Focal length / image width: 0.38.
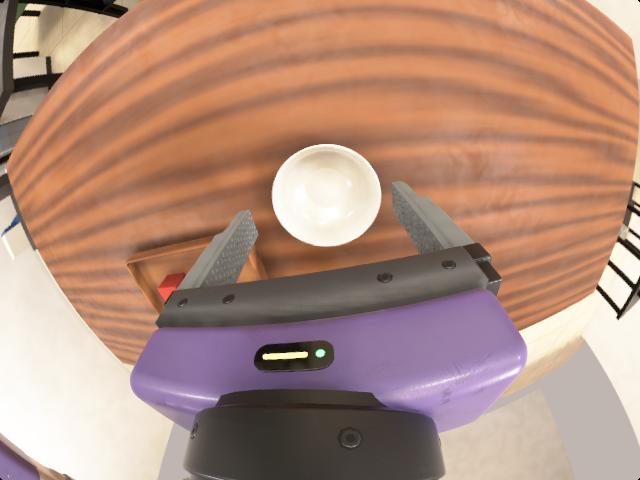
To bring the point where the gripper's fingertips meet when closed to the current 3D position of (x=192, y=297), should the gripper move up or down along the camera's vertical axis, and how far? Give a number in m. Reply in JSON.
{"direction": "down", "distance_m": 0.045}

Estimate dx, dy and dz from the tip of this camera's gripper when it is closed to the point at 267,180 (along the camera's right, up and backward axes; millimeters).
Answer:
(-57, 40, -63)

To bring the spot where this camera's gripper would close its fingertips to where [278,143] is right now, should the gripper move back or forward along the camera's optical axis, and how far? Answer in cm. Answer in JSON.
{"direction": "forward", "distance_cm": 4.3}

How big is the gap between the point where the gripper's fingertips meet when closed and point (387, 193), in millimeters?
104

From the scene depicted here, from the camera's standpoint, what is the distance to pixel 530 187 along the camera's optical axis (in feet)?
0.78

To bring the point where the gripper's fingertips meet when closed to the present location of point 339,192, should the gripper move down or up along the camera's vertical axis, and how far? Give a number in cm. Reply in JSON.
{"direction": "up", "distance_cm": 2.6}

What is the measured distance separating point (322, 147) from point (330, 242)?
94 mm

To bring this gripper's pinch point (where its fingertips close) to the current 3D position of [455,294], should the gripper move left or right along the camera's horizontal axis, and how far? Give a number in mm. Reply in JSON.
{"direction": "right", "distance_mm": 35}

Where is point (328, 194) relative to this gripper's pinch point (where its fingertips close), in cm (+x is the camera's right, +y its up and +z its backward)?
(0.8, 2.4, -6.3)

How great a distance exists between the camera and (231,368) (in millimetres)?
49

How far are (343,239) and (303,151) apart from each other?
3.73 inches

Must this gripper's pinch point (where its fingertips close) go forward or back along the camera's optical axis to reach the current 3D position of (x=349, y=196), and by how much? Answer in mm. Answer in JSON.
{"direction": "forward", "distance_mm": 62}

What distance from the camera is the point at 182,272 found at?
308 mm

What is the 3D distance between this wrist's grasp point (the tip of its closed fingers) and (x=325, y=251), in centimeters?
11.4

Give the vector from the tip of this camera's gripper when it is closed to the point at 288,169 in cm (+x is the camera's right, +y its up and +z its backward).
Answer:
(-3.0, 4.1, -3.1)

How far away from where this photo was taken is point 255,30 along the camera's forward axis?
16.6 cm

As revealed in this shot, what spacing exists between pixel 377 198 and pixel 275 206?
0.310ft

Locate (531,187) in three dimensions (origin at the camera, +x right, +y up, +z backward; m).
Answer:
(0.293, 0.073, -0.236)

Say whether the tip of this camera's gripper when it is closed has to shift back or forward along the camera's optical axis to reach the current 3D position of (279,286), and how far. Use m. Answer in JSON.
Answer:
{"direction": "back", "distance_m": 0.109}

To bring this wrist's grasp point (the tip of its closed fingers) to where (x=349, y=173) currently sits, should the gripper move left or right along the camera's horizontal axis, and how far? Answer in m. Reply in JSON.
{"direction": "right", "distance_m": 0.029}
